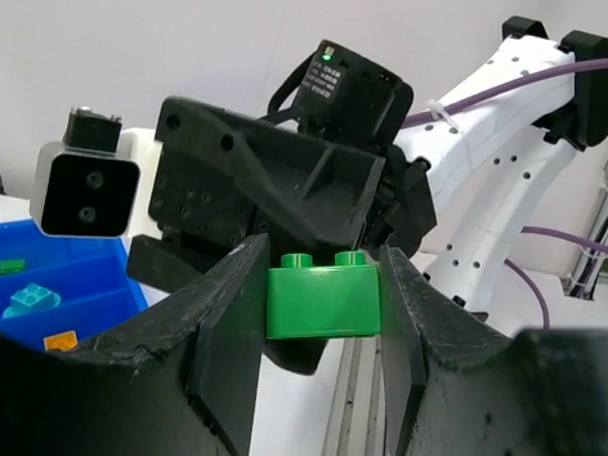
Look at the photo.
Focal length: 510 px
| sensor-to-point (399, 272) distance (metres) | 0.12 |
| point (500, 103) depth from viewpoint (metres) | 0.38 |
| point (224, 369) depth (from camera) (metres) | 0.10 |
